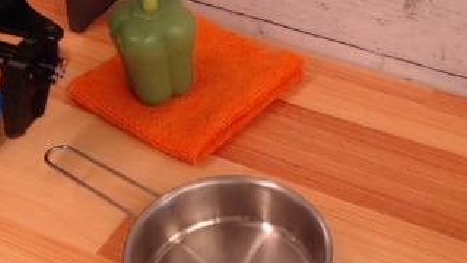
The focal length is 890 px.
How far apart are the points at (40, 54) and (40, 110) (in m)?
0.04
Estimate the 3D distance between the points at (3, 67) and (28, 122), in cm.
4.5
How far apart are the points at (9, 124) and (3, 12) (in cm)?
5.8
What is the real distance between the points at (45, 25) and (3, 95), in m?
0.04
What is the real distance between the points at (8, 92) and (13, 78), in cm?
1.1
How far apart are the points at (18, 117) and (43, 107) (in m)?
0.02
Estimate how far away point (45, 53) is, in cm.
44.0
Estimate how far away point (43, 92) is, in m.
0.47
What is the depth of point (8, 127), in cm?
46.5
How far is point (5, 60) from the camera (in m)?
0.44
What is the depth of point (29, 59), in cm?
43.9
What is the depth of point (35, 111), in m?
0.48
